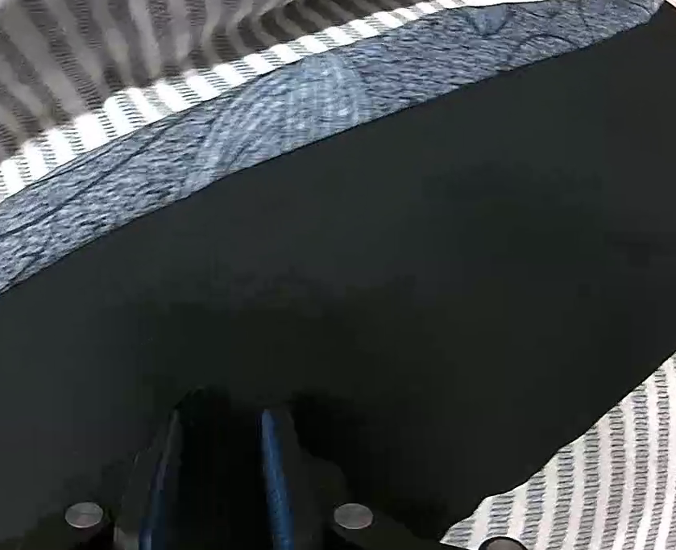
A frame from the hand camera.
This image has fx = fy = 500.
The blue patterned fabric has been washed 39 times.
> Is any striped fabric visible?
Yes, there is.
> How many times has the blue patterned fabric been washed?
It has been washed 39 times.
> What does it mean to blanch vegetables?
Boil briefly, then chill in ice water.
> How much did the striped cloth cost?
Can't tell from the photo.
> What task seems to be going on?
A robot gripper seems to be handling or arranging pieces of fabric.
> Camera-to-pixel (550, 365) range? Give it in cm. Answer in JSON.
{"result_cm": 15}
